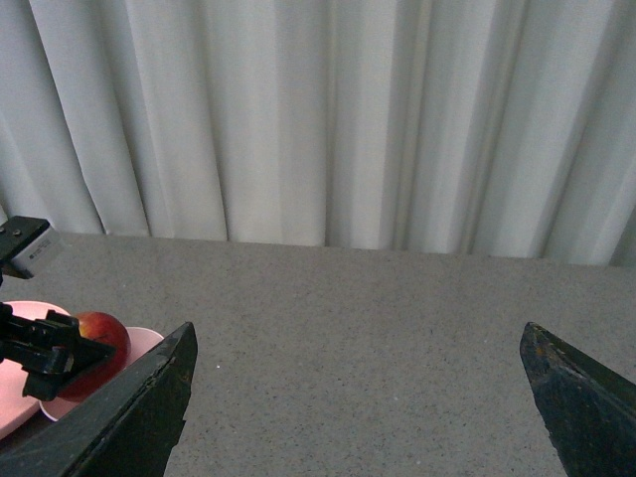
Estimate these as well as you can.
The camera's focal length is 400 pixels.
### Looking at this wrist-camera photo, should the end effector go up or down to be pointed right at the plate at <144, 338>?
down

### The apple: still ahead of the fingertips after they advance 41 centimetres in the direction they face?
nope

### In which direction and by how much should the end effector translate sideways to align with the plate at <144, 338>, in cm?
left 20.5

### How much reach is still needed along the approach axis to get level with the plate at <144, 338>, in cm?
25.4

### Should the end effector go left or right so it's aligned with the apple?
left

